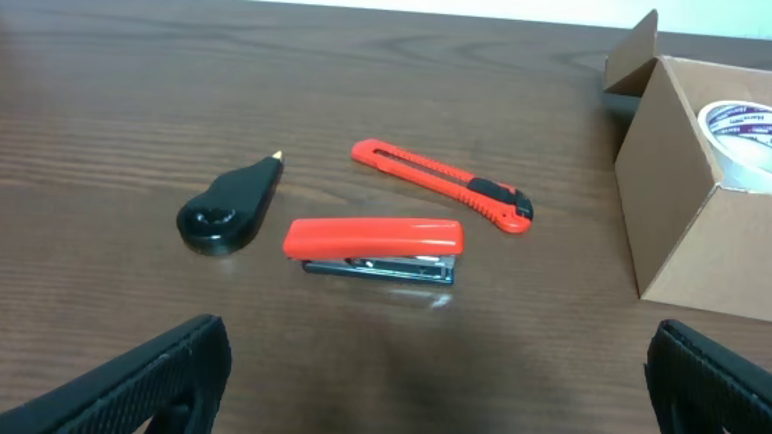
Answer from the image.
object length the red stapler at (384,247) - 10.0cm
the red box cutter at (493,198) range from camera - 32.0cm
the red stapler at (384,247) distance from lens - 25.5cm
